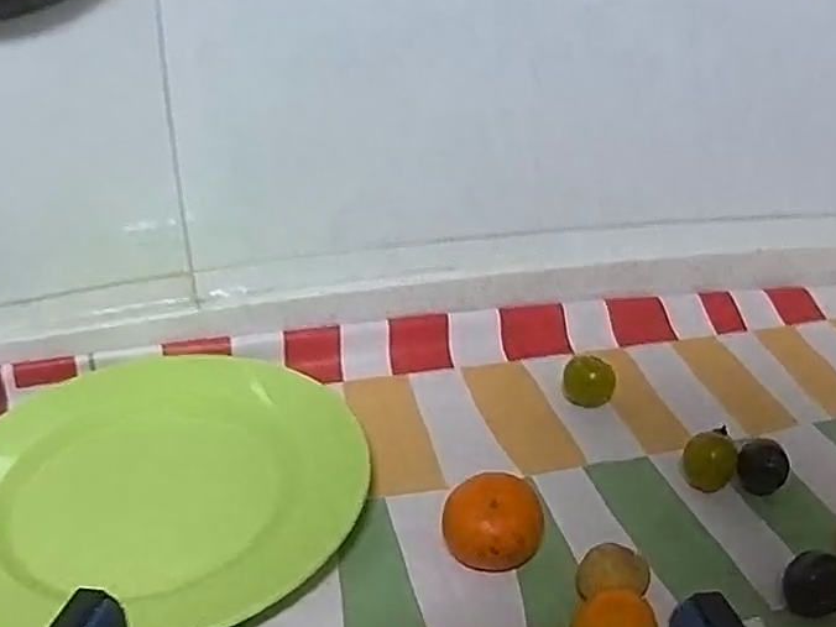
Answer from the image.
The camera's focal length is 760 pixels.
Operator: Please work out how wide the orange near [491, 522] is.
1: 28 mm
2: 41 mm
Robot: 2
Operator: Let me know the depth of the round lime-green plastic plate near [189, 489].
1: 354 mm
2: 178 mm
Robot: 1
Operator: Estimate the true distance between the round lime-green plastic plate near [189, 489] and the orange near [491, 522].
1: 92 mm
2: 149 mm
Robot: 2
